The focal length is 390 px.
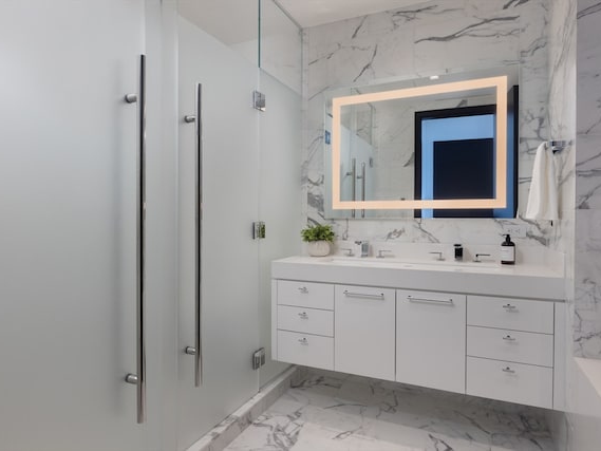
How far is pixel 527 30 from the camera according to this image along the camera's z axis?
7.00 feet

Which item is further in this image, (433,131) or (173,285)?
(433,131)

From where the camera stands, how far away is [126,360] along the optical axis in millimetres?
1380

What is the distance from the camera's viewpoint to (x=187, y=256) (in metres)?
1.65

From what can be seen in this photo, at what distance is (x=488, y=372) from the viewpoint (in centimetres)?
175

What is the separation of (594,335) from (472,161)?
1.11 metres

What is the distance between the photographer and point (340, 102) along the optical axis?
2.58 meters

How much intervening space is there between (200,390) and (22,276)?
0.97m

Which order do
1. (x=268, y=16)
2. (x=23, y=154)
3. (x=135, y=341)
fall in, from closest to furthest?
(x=23, y=154) < (x=135, y=341) < (x=268, y=16)

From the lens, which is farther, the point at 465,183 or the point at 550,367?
the point at 465,183

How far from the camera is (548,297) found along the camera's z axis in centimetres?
165

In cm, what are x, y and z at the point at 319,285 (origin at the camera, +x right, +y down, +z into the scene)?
(10, 32, 209)

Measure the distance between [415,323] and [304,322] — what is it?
23.0 inches

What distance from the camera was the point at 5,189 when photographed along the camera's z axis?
3.35ft

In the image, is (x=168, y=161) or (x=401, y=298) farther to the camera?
(x=401, y=298)

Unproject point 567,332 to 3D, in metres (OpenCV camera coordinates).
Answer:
(1.06, 0.42, 1.58)

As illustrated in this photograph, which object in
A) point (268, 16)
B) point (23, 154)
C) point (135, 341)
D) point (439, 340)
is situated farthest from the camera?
point (268, 16)

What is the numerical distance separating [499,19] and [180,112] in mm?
1827

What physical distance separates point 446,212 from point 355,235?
1.87ft

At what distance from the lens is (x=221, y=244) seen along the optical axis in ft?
6.18

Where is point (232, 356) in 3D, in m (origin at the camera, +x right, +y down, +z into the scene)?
(-0.34, 0.67, 1.99)

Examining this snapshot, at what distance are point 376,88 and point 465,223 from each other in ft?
3.26

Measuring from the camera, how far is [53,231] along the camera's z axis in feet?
3.74
